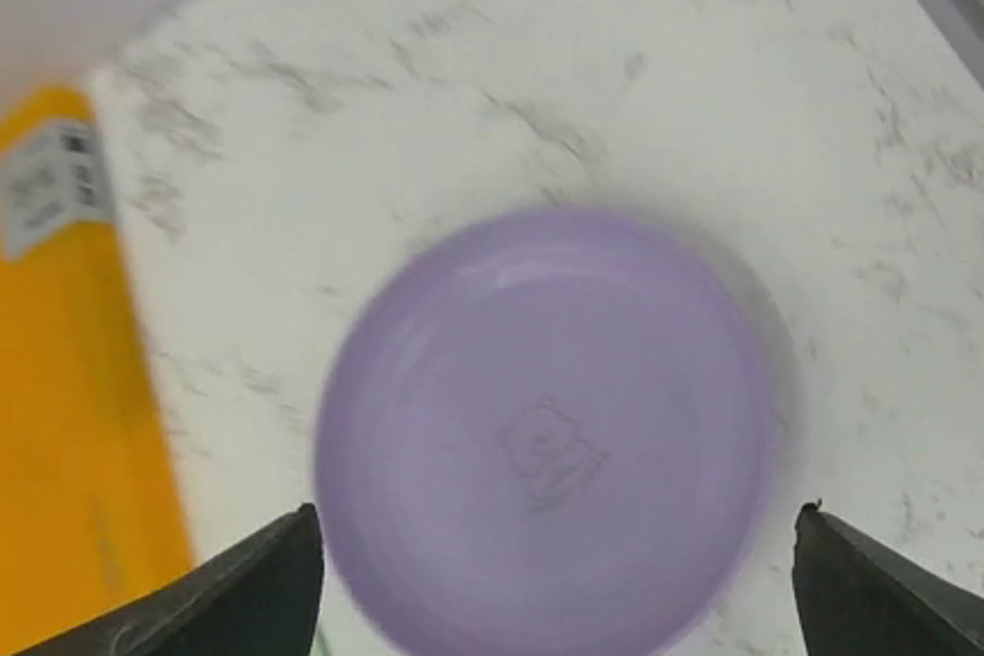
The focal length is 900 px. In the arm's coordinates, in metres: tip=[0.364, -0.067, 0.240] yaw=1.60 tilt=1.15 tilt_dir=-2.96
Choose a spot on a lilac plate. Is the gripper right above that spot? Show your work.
Lilac plate: pixel (549, 435)
Spot straight below the gripper: (746, 596)
Gap right in the picture ≈ -0.079 m
Gap up in the picture ≈ 0.069 m
Picture right, in the arm's axes = (cos(yaw), sin(yaw)) = (cos(1.60), sin(1.60)) = (-0.029, 1.000)
Picture up, in the arm's axes = (-sin(yaw), cos(yaw)) = (-1.000, -0.029)
Move = gap right * picture right + gap up * picture up = -0.079 * (-0.029, 1.000) + 0.069 * (-1.000, -0.029) = (-0.067, -0.081) m
New position = tip + move = (0.364, -0.067) + (-0.067, -0.081) = (0.297, -0.148) m
Distance to move = sqrt((-0.067)^2 + (-0.081)^2) = 0.105 m
Lined up (within 0.02 m)? 0.105 >= 0.02, so no
